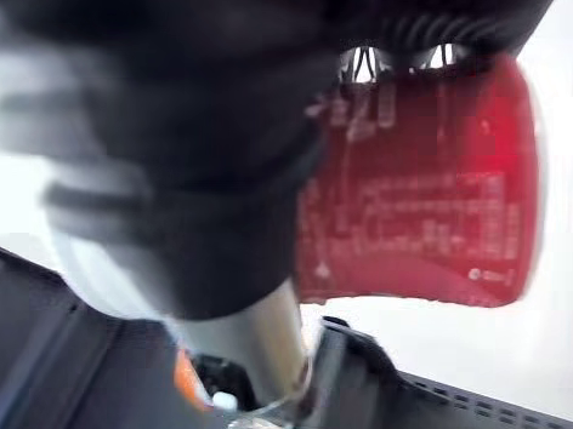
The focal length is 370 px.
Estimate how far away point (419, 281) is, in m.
0.09
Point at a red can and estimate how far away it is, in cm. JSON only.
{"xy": [437, 202], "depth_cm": 8.2}
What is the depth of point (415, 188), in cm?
8.3
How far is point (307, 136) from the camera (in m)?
0.06
